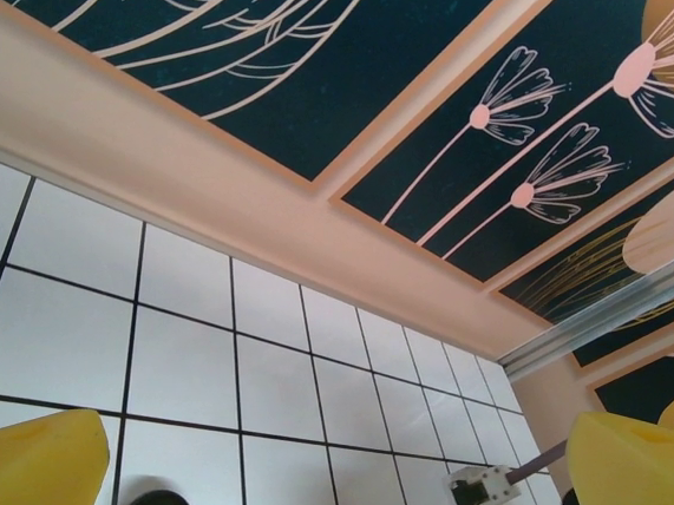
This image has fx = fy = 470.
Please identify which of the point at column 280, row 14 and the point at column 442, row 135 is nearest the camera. The point at column 280, row 14.
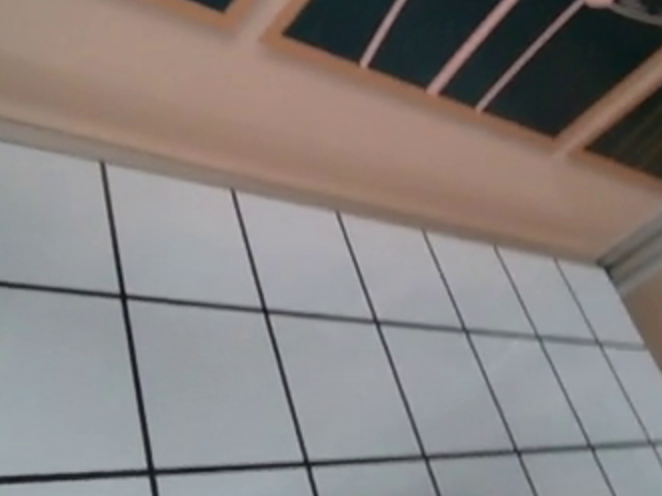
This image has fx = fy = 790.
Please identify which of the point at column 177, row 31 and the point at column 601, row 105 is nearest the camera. The point at column 177, row 31.
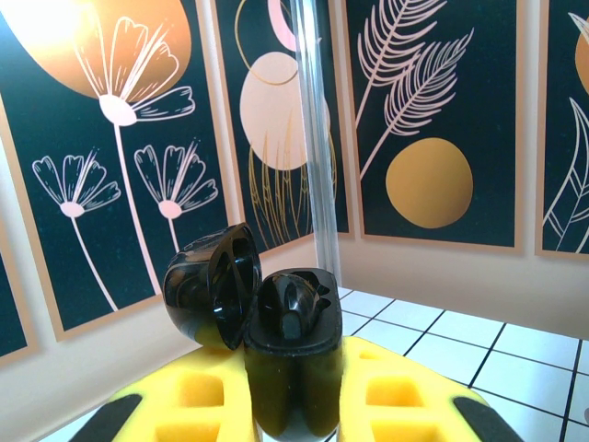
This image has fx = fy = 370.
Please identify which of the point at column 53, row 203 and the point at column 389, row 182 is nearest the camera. The point at column 53, row 203.
